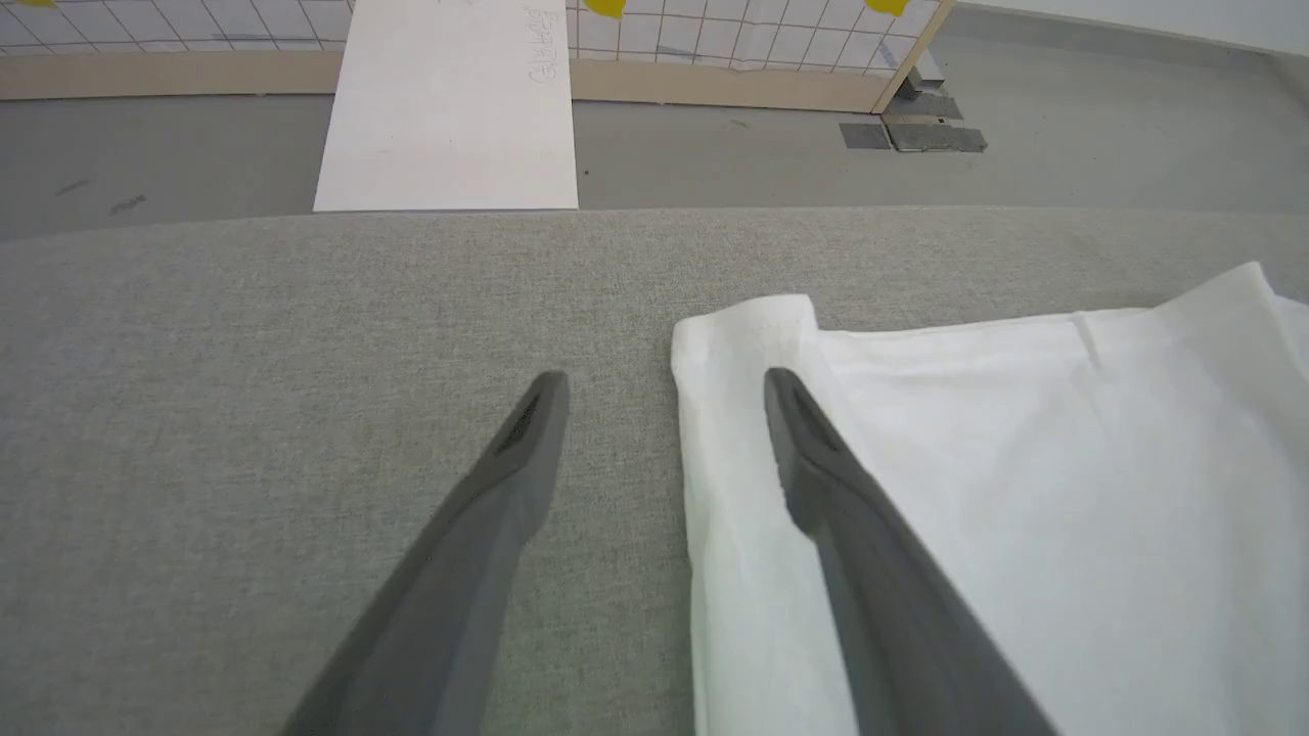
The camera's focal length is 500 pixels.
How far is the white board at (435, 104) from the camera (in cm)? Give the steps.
Real span ≈ 22.4 cm
Opposite edges: (333, 105), (570, 103)
Span in the image = √((570 − 333)² + (105 − 103)²) = 237 px
Distance = focal length × real span / span in the image = 500 × 22.4 / 237 = 47.3 cm
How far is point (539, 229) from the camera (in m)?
0.198
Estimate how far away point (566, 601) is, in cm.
13.5
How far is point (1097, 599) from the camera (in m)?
0.149
